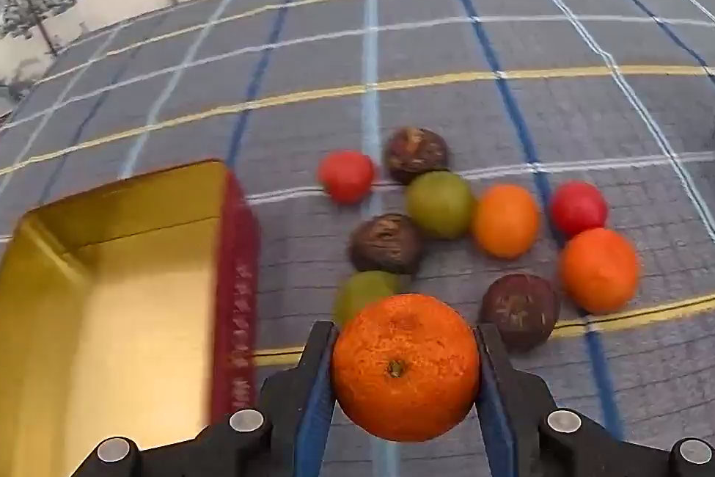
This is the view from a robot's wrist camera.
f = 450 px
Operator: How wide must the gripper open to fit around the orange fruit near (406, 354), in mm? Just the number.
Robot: 33
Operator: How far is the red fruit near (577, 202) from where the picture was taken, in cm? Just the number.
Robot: 22.3
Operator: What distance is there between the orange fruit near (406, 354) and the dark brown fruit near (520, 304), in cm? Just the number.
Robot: 11.0
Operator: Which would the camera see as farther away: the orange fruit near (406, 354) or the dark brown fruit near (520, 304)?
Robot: dark brown fruit
